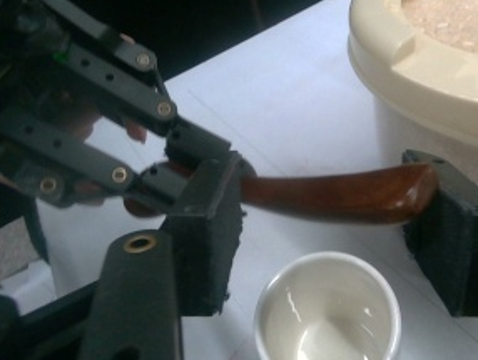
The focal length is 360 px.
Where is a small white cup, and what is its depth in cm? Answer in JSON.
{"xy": [326, 313], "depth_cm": 19.5}
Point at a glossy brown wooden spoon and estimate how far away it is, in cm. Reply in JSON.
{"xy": [383, 196], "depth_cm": 8.2}
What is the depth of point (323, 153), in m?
0.331
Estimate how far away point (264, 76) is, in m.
0.445
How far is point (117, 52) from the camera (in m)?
0.147
